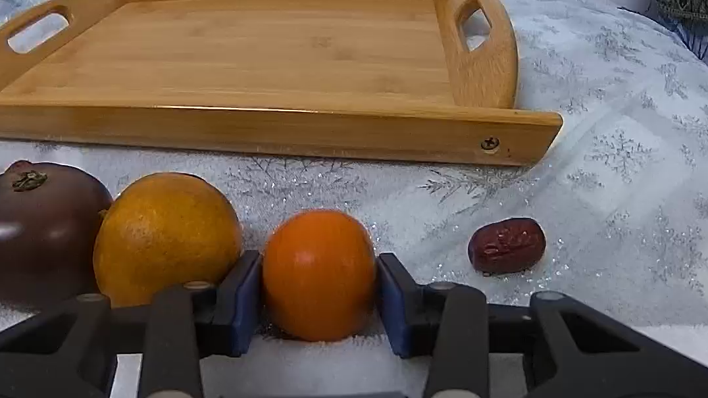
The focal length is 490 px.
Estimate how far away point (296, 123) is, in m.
0.212
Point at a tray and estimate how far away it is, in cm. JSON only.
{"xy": [340, 68], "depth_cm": 28.7}
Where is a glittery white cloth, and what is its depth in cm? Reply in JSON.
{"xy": [673, 204], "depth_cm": 18.5}
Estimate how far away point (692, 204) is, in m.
0.183
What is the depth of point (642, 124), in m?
0.242
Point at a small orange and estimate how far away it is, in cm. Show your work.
Position in the image: (318, 264)
Opposite edges: (262, 275), (375, 275)
Span in pixels = 375 - 262 = 113 px
Real span ≈ 3.0 cm
Distance from the camera = focal length × real span / span in pixels = 490 × 3.0 / 113 = 13.0 cm
